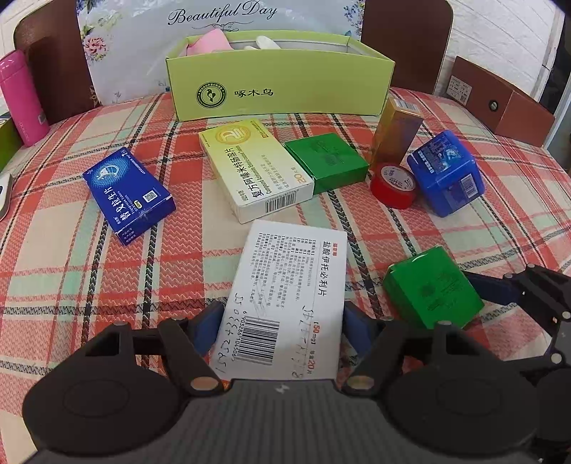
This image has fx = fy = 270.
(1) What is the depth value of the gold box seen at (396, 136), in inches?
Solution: Somewhere near 8.4 inches.
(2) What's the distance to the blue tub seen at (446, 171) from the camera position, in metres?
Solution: Its depth is about 0.185 metres.
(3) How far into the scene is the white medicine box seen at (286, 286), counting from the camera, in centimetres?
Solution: Its depth is about 14.2 centimetres.
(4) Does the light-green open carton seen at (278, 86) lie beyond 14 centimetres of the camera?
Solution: yes
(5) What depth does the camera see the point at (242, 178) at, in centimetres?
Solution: It's 20.5 centimetres away.
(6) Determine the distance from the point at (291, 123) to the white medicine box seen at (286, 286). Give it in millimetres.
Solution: About 224 millimetres apart.
